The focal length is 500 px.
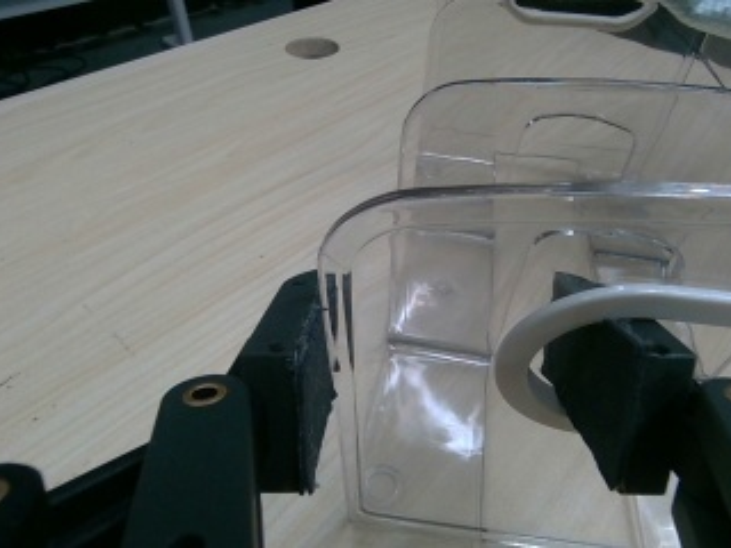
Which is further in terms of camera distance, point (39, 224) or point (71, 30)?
point (71, 30)

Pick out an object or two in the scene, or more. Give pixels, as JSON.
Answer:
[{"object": "organizer", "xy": [556, 138]}]

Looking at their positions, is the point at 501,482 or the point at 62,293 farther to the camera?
the point at 62,293

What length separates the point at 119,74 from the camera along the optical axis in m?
0.422

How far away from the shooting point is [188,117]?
1.220 feet

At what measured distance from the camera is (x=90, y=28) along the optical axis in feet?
7.035

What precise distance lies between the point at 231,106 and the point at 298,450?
357 mm

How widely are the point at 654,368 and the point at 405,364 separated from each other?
6.16 inches

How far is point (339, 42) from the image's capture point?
47.2 centimetres

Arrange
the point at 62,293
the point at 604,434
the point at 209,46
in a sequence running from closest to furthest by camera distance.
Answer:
1. the point at 604,434
2. the point at 62,293
3. the point at 209,46

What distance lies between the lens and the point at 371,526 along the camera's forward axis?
0.569 ft

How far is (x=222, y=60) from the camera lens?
44.1cm

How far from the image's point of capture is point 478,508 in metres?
0.175

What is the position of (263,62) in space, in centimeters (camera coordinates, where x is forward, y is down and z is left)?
(43.9, -18.5, 8.8)

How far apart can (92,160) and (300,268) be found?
174mm

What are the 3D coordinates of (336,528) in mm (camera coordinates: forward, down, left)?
(174, 89, 10)

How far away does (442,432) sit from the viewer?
19.5cm

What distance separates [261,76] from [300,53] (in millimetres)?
55
